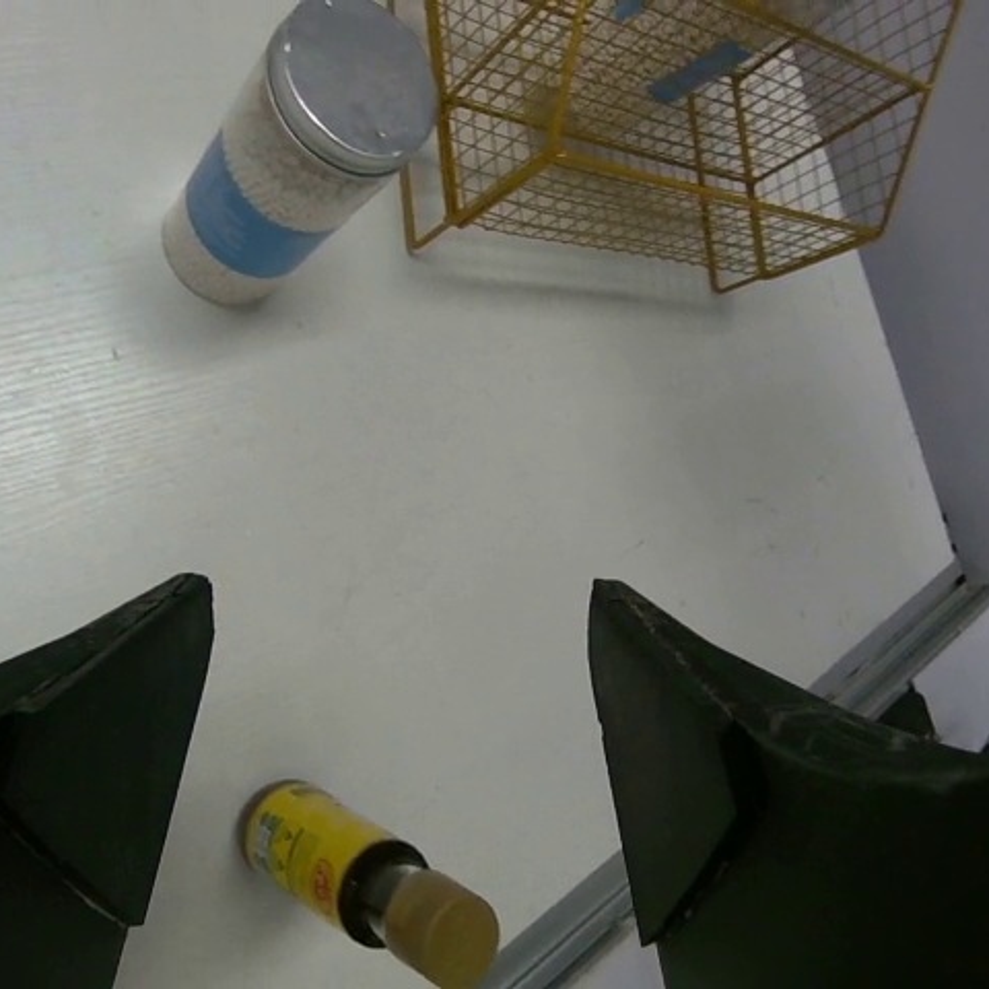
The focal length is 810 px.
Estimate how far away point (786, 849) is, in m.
0.066
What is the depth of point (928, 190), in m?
0.671
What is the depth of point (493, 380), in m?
0.459
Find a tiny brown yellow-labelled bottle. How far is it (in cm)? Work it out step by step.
Position in the image: (365, 880)
Edge pixels: (341, 925), (399, 840)
Size in pixels = sqrt((399 - 341)^2 + (925 - 840)^2) = 103 px
Real size: about 3.4 cm
Distance from the camera = focal length * real size / size in pixels = 810 * 3.4 / 103 = 26.7 cm
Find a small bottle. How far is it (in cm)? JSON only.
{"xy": [332, 112], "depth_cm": 25.3}
